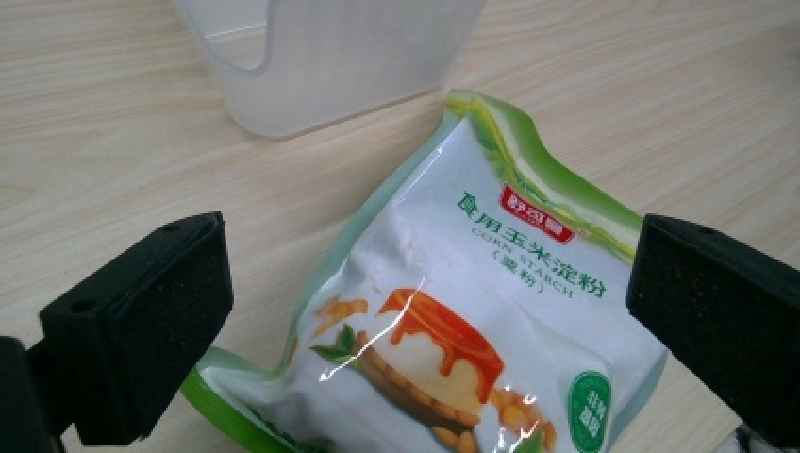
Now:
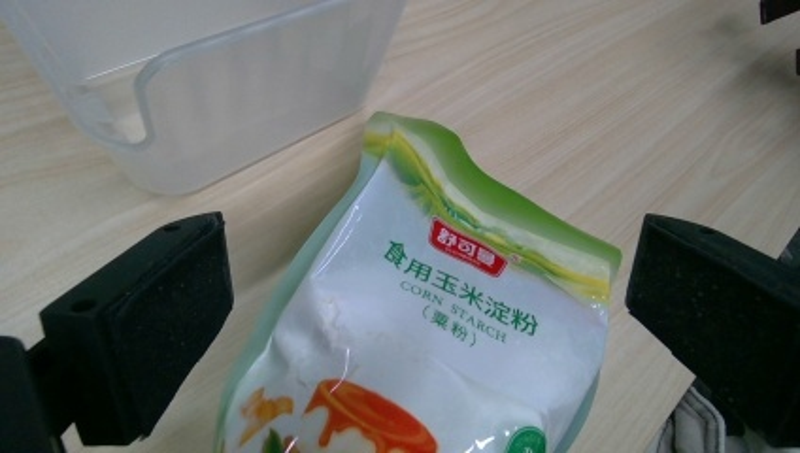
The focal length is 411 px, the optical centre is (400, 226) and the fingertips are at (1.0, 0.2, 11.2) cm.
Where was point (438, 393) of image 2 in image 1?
[506, 324]
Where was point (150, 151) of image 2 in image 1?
[261, 80]
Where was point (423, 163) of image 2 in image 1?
[499, 132]
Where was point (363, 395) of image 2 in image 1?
[435, 307]
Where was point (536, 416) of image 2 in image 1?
[602, 364]
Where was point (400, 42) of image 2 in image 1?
[480, 36]
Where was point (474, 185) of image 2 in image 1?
[544, 166]
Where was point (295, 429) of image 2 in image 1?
[368, 326]
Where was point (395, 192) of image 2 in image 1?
[472, 150]
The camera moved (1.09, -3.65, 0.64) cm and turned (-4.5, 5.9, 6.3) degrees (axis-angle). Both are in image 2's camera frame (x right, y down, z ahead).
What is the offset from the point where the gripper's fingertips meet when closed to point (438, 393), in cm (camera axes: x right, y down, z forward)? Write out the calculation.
Same point in image 1: (506, 324)
Lens distortion: small
With the camera's turn undone = (506, 324) rotated by (4.5, -5.9, -6.3) degrees = (469, 279)
Parallax in y = 279 - 393 = -114 px
Pixels from centre = 279 - 226 = 53 px
Depth = (focal length * move down - pixels from centre * move ahead) / parallax = (411 * (-3.65) - 53 * 0.64) / (-114) = (-1500.15 - 33.92) / (-114) = -1534.07 / (-114) = 13.5 cm
Right of the camera = (x - centre x) * depth / focal length = (438 - 400) * 13.5 / 411 = 1.2 cm
Down from the camera = (y - centre y) * depth / focal length = (393 - 226) * 13.5 / 411 = 5.5 cm
Offset = (right, down, depth) - fingertips = (1.2, 5.5, 13.5) - (1.0, 0.2, 11.2) = (0.2, 5.3, 2.3) cm
Would closing now pinch that exact spot? no
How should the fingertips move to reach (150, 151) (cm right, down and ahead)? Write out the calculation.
Same point in image 1: (261, 80)
Lens distortion: small
With the camera's turn undone = (261, 80) rotated by (4.5, -5.9, -6.3) degrees = (188, 55)
Parallax in y = 55 - 151 = -96 px
Pixels from centre = 55 - 226 = -171 px
Depth = (focal length * move down - pixels from centre * move ahead) / parallax = (411 * (-3.65) - (-171) * 0.64) / (-96) = (-1500.15 - (-109.44)) / (-96) = -1390.71 / (-96) = 14.5 cm
Right of the camera = (x - centre x) * depth / focal length = (150 - 400) * 14.5 / 411 = -8.8 cm
Down from the camera = (y - centre y) * depth / focal length = (151 - 226) * 14.5 / 411 = -2.6 cm
Offset = (right, down, depth) - fingertips = (-8.8, -2.6, 14.5) - (1.0, 0.2, 11.2) = (-9.8, -2.8, 3.3) cm
Would closing now pinch that exact spot? no
